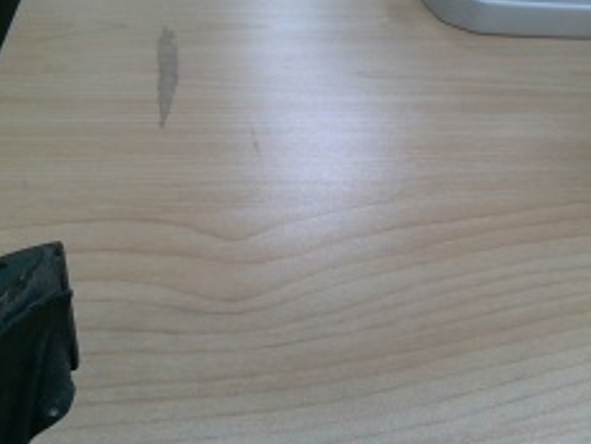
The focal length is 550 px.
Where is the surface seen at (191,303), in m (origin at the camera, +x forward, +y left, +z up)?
(0.153, 0.029, -0.023)

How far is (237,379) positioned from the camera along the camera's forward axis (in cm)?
13.6

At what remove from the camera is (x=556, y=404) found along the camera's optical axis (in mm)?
140

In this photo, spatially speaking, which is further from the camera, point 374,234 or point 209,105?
point 209,105

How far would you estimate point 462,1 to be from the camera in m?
0.318

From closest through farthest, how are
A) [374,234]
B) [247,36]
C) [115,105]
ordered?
[374,234] → [115,105] → [247,36]

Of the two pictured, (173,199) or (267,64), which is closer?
(173,199)

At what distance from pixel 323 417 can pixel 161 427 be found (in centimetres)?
3.8

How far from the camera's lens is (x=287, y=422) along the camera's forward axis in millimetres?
129

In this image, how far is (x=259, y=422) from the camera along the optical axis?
5.03 inches

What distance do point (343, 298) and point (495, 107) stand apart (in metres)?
0.146

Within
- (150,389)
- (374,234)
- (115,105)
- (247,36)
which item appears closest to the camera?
(150,389)

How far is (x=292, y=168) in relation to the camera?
20.6 cm

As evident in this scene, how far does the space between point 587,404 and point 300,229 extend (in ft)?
0.313

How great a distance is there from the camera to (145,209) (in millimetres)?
180

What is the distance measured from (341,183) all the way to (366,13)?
0.549 feet

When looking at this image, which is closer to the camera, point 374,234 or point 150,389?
point 150,389

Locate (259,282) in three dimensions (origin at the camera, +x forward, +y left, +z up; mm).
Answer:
(161, 11, -18)

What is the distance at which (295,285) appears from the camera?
0.162 metres

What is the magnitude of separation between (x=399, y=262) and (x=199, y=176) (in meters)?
0.076

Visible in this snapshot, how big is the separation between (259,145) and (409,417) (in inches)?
4.71

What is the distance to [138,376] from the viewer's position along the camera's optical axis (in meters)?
0.134

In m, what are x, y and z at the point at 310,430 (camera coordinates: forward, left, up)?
(0.128, -0.004, -0.049)
